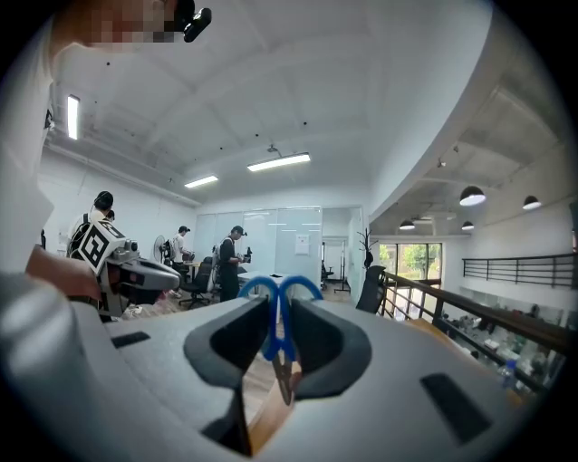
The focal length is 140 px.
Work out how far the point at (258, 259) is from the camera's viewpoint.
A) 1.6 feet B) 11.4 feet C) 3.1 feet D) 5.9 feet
B

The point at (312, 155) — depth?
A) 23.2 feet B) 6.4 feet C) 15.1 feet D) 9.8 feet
D

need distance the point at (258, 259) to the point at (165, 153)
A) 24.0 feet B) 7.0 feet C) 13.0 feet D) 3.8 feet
C

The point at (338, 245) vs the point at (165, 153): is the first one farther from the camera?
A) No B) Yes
B

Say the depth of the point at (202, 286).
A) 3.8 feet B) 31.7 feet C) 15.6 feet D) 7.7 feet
D

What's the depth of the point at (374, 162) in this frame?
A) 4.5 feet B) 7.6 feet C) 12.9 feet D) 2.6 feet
B

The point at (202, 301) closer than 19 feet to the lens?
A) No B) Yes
B

